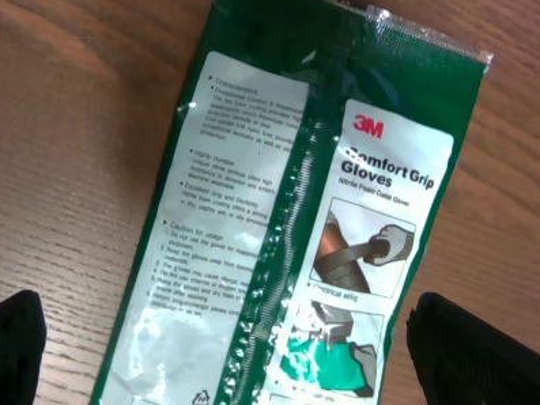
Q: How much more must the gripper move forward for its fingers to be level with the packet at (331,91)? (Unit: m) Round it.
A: 0.13 metres.
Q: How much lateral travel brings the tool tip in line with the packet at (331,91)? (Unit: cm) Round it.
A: 5 centimetres right.
